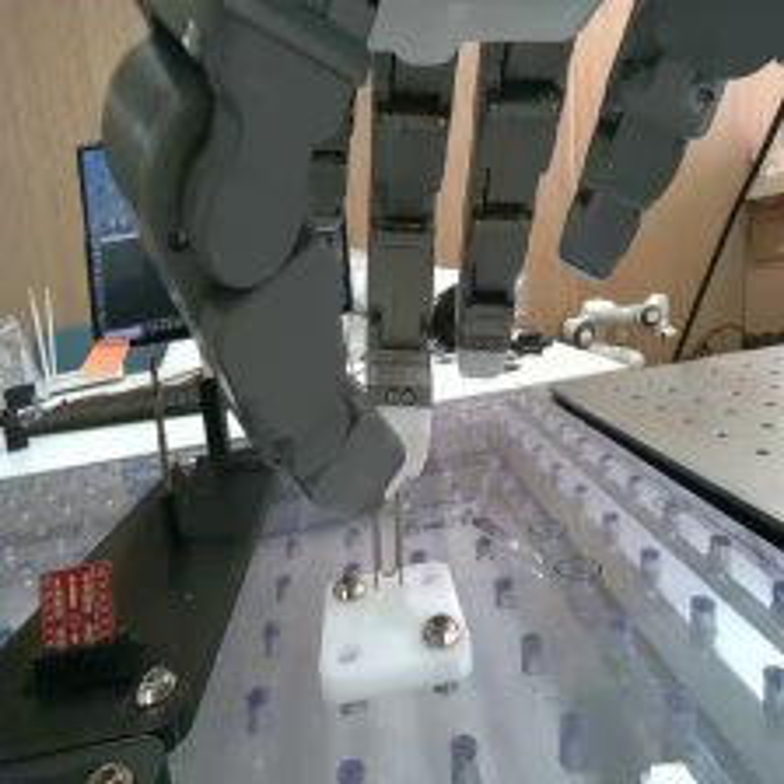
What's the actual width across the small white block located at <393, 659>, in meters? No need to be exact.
0.04 m
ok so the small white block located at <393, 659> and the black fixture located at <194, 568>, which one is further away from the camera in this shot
the black fixture
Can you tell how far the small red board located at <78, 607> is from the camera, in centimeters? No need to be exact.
13 cm
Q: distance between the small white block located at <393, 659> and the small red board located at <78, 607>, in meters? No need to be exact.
0.09 m
